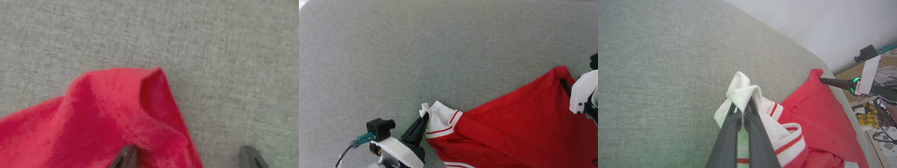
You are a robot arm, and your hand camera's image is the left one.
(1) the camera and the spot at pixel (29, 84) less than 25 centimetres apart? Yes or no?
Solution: yes
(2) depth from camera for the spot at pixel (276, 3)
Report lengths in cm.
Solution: The camera sees the spot at pixel (276, 3) at a depth of 11.1 centimetres.
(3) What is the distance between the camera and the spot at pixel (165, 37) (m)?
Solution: The depth of the spot at pixel (165, 37) is 0.111 metres.
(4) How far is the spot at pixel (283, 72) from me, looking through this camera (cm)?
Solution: In this image, the depth of the spot at pixel (283, 72) is roughly 10.2 centimetres.
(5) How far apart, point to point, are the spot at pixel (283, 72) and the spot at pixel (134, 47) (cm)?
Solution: The straight-line distance between the spot at pixel (283, 72) and the spot at pixel (134, 47) is 6.1 centimetres.
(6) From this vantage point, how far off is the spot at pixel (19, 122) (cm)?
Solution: Looking through the camera, the spot at pixel (19, 122) is about 10.7 centimetres away.
